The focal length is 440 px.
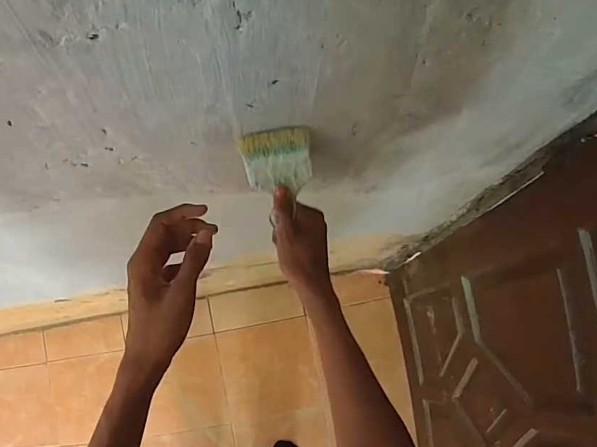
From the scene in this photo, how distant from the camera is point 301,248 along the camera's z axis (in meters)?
0.480

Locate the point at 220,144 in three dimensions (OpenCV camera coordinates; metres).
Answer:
(-0.077, -0.081, 0.437)

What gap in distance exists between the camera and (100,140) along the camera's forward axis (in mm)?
372

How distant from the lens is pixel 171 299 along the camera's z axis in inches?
13.75

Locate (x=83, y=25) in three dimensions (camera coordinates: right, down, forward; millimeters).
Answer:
(-127, -132, 235)

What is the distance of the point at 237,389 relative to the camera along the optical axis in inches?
52.09

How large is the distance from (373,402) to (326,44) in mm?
328

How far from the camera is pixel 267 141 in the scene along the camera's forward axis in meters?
0.443

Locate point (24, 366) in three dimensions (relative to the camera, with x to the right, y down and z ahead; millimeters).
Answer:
(-938, 475, 1244)

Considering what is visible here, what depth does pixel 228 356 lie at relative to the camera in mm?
1357

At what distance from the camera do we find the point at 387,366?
1.353 meters

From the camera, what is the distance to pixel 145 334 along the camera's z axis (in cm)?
33.8

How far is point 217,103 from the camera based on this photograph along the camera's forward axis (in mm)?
366
